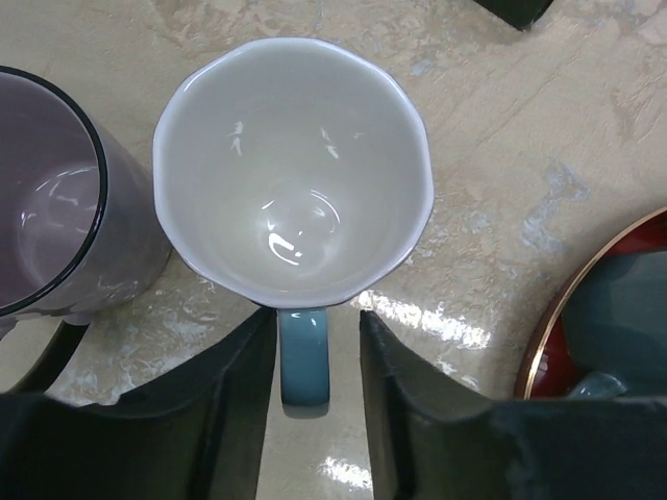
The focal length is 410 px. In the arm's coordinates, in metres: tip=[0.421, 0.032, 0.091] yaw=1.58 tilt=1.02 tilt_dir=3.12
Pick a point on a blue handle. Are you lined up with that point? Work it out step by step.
Blue handle: pixel (304, 359)
Spot straight below the gripper: (317, 320)
Offset right in the picture: about -0.004 m
Offset up in the picture: about -0.012 m
Picture right, in the arm's axes = (cos(yaw), sin(yaw)) = (cos(1.58), sin(1.58)) = (-0.009, 1.000)
Picture up, in the arm's axes = (-sin(yaw), cos(yaw)) = (-1.000, -0.009)
Move = offset right * picture right + offset up * picture up = -0.004 * (-0.009, 1.000) + (-0.012) * (-1.000, -0.009) = (0.012, -0.004) m
Target = tip + move = (0.421, 0.032) + (0.012, -0.004) = (0.433, 0.028) m
Length of the move = sqrt(0.012^2 + (-0.004)^2) = 0.013 m
Lined up (within 0.02 m)? 0.013 < 0.02, so yes
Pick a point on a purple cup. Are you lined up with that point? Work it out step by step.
Purple cup: pixel (52, 199)
Spot straight below the gripper: (317, 320)
Offset right in the picture: about -0.144 m
Offset up in the picture: about 0.066 m
Picture right, in the arm's axes = (cos(yaw), sin(yaw)) = (cos(1.58), sin(1.58)) = (-0.009, 1.000)
Picture up, in the arm's axes = (-sin(yaw), cos(yaw)) = (-1.000, -0.009)
Move = offset right * picture right + offset up * picture up = -0.144 * (-0.009, 1.000) + 0.066 * (-1.000, -0.009) = (-0.065, -0.145) m
Target = tip + move = (0.421, 0.032) + (-0.065, -0.145) = (0.356, -0.113) m
Length of the move = sqrt((-0.065)^2 + (-0.145)^2) = 0.159 m
Lined up (within 0.02 m)? 0.159 >= 0.02, so no
